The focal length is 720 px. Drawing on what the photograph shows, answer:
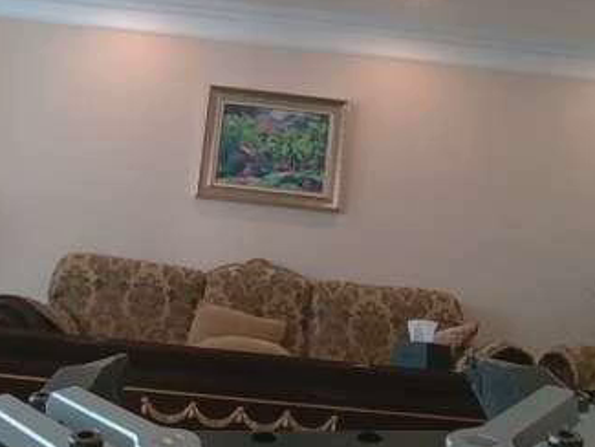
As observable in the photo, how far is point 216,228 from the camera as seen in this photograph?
3876 millimetres

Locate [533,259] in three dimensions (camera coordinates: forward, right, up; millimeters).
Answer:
(4004, 1295, -194)

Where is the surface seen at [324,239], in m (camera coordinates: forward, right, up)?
(3.920, 0.147, -0.082)

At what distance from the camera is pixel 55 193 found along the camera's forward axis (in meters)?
3.829

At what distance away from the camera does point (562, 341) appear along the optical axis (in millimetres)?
3847

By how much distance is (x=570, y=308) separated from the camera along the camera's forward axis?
3.962 m

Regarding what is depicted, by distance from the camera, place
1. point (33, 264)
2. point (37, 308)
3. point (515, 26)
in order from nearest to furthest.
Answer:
point (37, 308) → point (33, 264) → point (515, 26)

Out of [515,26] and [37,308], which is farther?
[515,26]

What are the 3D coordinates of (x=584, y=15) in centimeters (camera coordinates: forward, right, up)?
(396.1, 157.6, 114.3)

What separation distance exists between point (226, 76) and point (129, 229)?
1.033 meters

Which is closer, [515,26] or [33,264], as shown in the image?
[33,264]

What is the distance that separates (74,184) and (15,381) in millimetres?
2402

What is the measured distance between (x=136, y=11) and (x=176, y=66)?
406mm

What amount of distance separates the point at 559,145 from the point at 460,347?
5.599 ft

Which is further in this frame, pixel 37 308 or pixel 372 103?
pixel 372 103

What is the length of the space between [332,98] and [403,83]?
43.1 cm

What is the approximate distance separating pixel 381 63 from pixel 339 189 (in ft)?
2.654

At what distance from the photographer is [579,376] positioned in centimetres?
251.5

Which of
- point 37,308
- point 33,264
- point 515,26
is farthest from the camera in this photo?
point 515,26

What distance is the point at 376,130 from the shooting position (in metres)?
4.077

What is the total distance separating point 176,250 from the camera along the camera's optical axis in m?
3.830

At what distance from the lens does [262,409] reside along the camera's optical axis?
1657 mm

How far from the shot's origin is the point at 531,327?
392.0 centimetres
